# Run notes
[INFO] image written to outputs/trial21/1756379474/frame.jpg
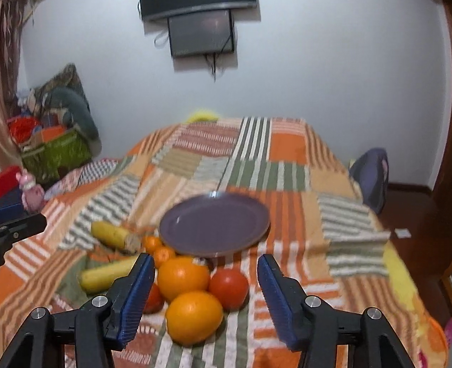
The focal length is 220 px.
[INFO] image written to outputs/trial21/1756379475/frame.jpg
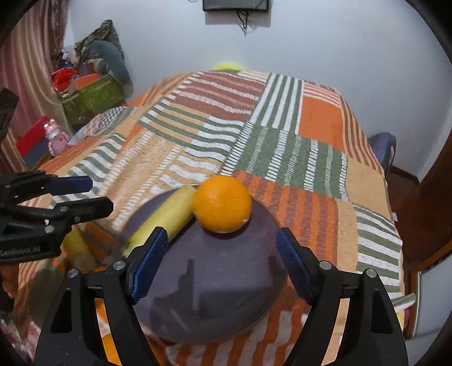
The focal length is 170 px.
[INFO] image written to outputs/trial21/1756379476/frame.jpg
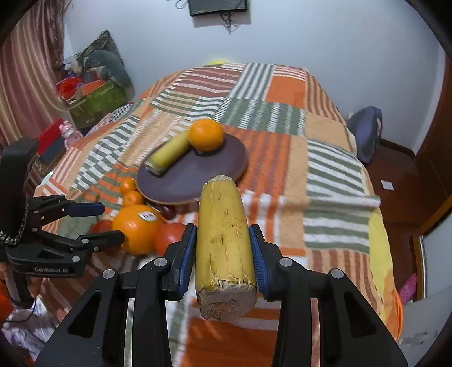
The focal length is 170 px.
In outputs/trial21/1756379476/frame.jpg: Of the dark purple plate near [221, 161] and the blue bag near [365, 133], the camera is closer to the dark purple plate.
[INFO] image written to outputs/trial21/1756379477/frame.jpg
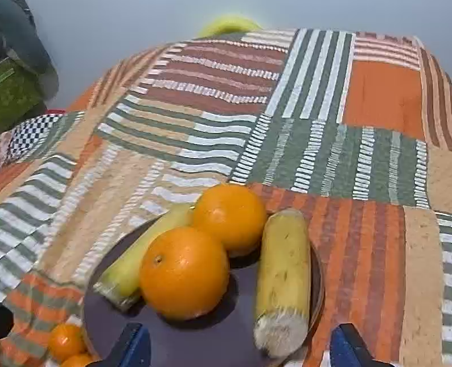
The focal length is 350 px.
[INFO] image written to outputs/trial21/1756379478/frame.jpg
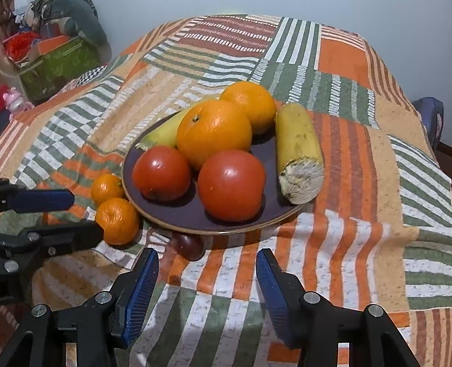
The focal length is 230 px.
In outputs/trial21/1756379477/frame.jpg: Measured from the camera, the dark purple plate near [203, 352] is 22.1 centimeters away.
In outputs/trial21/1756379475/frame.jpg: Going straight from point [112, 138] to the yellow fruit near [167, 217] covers 26.6 centimeters.
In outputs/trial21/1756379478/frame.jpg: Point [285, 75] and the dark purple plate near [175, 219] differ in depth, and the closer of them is the dark purple plate near [175, 219].
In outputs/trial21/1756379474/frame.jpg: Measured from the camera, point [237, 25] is 111.8 centimeters away.
